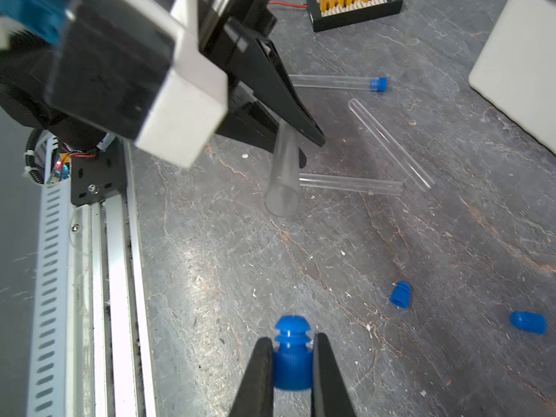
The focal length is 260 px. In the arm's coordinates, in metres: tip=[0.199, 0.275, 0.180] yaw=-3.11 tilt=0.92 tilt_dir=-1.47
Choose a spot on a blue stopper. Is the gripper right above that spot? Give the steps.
Blue stopper: pixel (292, 355)
Going straight down, the gripper lands at: (287, 358)
Offset right in the picture ≈ 0.002 m
Offset up in the picture ≈ 0.001 m
Picture right, in the arm's axes = (cos(yaw), sin(yaw)) = (cos(-3.11), sin(-3.11)) = (-1.000, -0.032)
Picture up, in the arm's axes = (-sin(yaw), cos(yaw)) = (0.032, -1.000)
Move = offset right × picture right + offset up × picture up = 0.002 × (-1.000, -0.032) + 0.001 × (0.032, -1.000) = (-0.002, -0.001) m
Target = tip + move = (0.199, 0.275) + (-0.002, -0.001) = (0.197, 0.274) m
Distance to move = √((-0.002)² + (-0.001)²) = 0.002 m
Lined up (within 0.02 m)? 0.002 < 0.02, so yes
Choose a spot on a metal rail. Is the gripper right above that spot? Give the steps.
Metal rail: pixel (115, 308)
Going straight down, the gripper lands at: (287, 358)
Offset right in the picture ≈ -0.208 m
Offset up in the picture ≈ 0.038 m
Picture right, in the arm's axes = (cos(yaw), sin(yaw)) = (cos(-3.11), sin(-3.11)) = (-1.000, -0.032)
Picture up, in the arm's axes = (-sin(yaw), cos(yaw)) = (0.032, -1.000)
Move = offset right × picture right + offset up × picture up = -0.208 × (-1.000, -0.032) + 0.038 × (0.032, -1.000) = (0.209, -0.031) m
Target = tip + move = (0.199, 0.275) + (0.209, -0.031) = (0.408, 0.244) m
Distance to move = √(0.209² + (-0.031)²) = 0.211 m
Lined up (within 0.02 m)? 0.211 ≥ 0.02, so no
